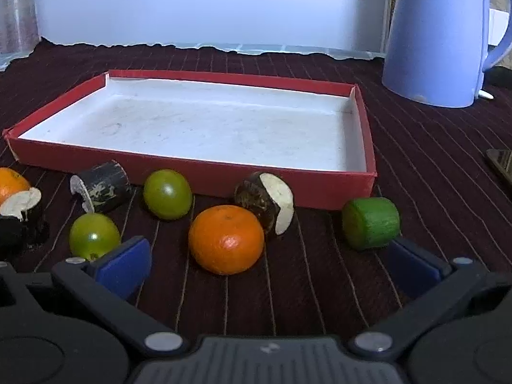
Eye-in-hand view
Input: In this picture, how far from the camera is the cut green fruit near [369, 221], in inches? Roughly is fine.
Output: 8in.
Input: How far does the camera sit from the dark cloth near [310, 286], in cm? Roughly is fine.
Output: 18cm.
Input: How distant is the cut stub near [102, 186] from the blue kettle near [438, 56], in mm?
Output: 420mm.
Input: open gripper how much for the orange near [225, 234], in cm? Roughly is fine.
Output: 4cm.
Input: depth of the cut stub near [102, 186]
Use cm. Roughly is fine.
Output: 22cm.
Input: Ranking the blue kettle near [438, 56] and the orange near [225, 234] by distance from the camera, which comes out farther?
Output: The blue kettle.
